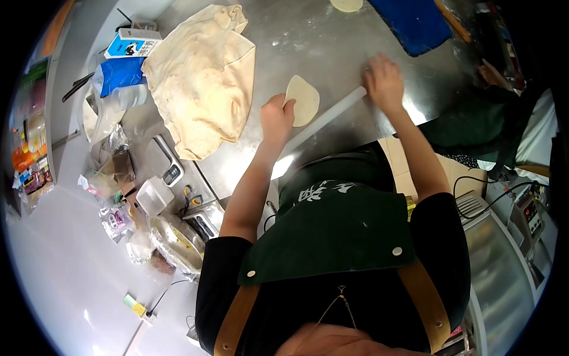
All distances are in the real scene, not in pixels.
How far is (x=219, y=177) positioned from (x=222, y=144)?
0.412ft

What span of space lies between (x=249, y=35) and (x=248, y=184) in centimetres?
42.3

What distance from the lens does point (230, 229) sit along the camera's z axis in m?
0.348

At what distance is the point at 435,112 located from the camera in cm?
39.1

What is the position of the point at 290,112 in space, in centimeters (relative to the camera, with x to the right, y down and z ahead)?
(1.2, -14.0, 37.7)

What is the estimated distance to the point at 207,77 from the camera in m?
0.440

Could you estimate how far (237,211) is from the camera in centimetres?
34.9

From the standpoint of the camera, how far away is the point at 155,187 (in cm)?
62.3

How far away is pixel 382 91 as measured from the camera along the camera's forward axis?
12.83 inches

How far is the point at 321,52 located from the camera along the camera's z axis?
393mm

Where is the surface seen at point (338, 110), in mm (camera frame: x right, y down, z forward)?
(144, -180, 448)

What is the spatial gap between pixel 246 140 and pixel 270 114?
8.52 inches

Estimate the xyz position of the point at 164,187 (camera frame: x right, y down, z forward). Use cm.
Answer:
(-51.4, 3.8, 66.5)

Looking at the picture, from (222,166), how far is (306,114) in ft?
1.101

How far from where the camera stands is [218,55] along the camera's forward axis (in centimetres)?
42.8

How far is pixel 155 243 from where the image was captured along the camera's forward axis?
0.746m

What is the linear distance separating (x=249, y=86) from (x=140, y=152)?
2.097 feet

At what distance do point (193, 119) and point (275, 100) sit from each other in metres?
0.318
